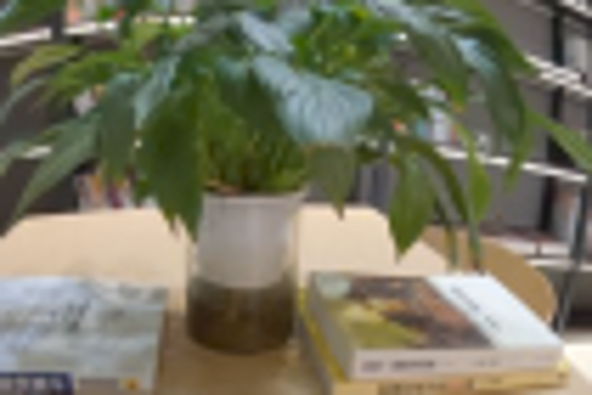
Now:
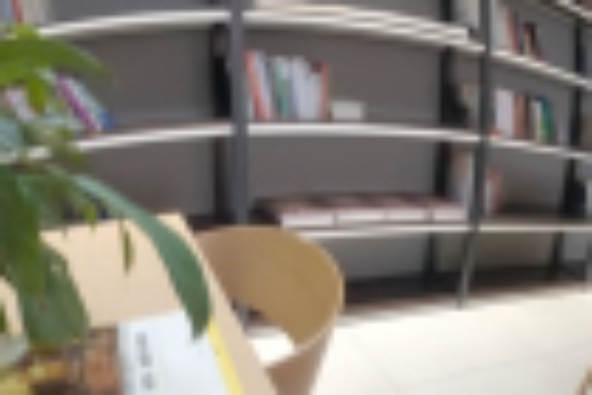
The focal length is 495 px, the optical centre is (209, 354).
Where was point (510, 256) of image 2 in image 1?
out of view
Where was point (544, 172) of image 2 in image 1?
out of view
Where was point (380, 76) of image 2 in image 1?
hidden
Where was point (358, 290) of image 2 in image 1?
hidden
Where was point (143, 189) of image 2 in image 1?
hidden
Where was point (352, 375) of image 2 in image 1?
out of view
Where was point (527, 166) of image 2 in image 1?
out of view
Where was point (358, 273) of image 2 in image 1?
hidden
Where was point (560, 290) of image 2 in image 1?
out of view
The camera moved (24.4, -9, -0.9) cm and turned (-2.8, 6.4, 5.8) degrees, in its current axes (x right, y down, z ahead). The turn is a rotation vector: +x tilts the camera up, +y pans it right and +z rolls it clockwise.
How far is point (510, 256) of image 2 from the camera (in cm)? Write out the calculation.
Match in image 1: out of view, so can't triangulate
Estimated depth ≈ 240.0 cm
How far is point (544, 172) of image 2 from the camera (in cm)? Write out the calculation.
Match in image 1: out of view, so can't triangulate
Estimated depth ≈ 218.8 cm
